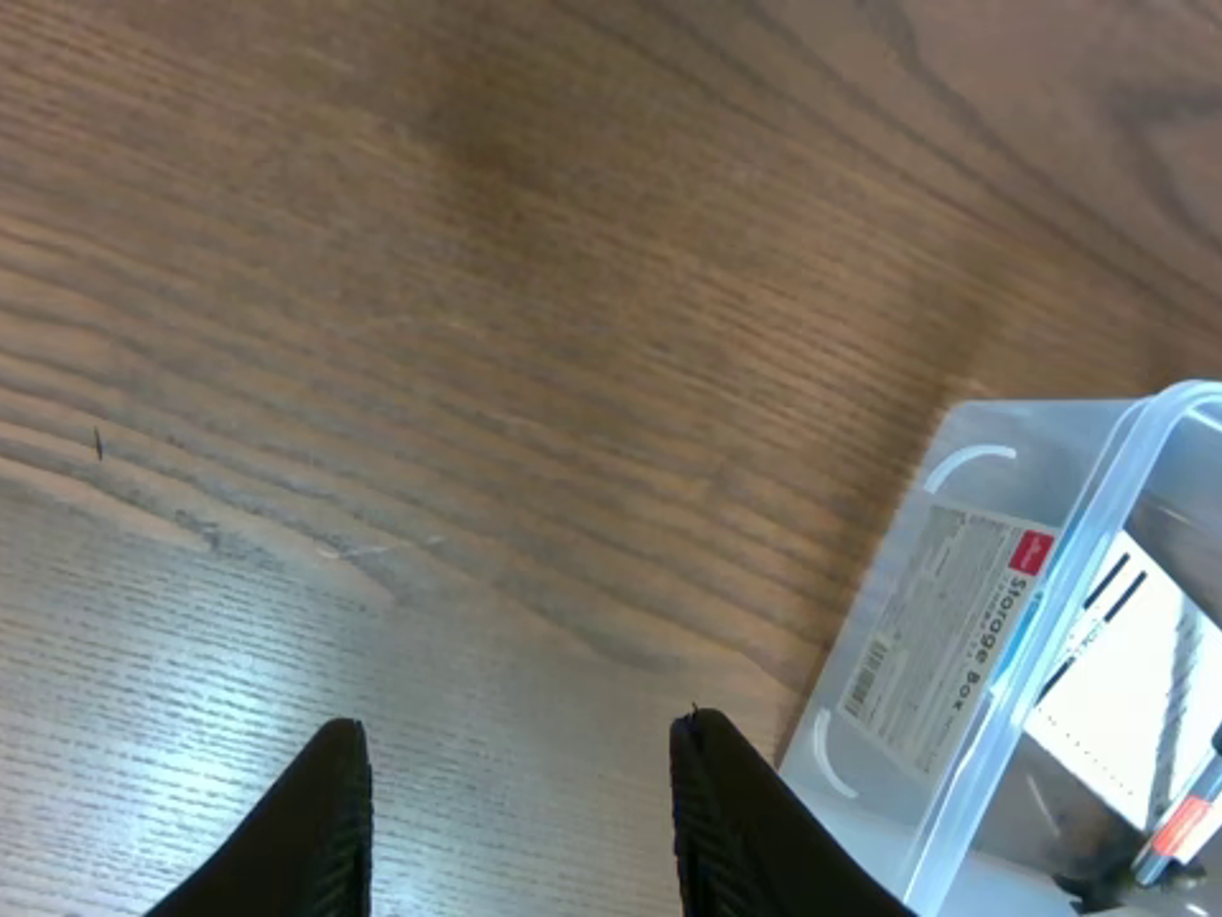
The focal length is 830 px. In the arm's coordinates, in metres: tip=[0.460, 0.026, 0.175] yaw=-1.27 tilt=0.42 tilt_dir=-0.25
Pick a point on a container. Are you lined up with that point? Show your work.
Container: at (1187, 469)
Where the gripper would land: (435, 507)
Error right in the picture ~ 0.306 m
Error up in the picture ~ 0.008 m
Picture right, in the arm's axes = (cos(yaw), sin(yaw)) = (cos(-1.27), sin(-1.27)) = (0.296, -0.955)
Picture up, in the arm's axes = (-sin(yaw), cos(yaw)) = (0.955, 0.296)
Move = error right * picture right + error up * picture up = 0.306 * (0.296, -0.955) + 0.008 * (0.955, 0.296) = (0.098, -0.290) m
Goal = tip + move = (0.460, 0.026) + (0.098, -0.290) = (0.558, -0.264) m
Distance to move = sqrt(0.098**2 + (-0.290)**2) = 0.306 m
Lined up (within 0.02 m)? 0.306 >= 0.02, so no
